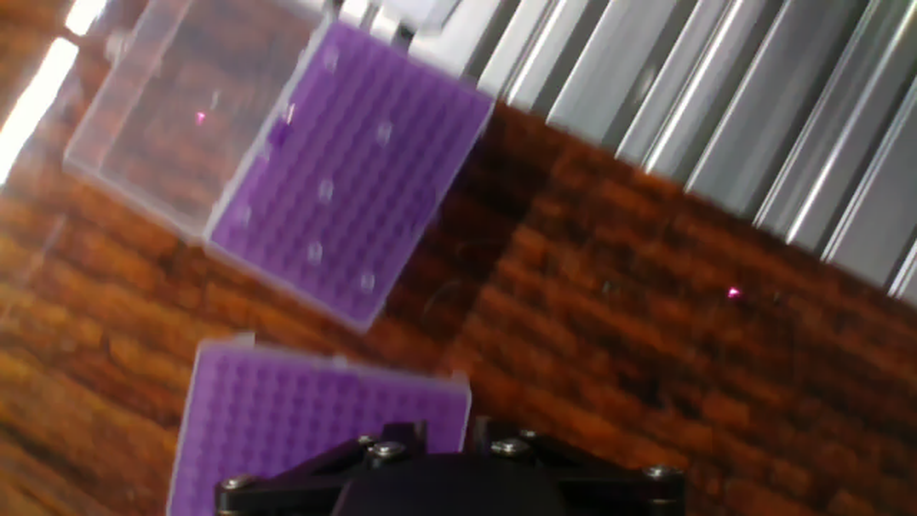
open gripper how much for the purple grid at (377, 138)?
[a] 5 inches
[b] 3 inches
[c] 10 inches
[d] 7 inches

b

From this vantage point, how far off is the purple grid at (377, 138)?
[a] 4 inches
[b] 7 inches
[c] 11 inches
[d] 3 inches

c

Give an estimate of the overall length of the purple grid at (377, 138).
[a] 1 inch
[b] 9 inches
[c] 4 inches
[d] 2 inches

c

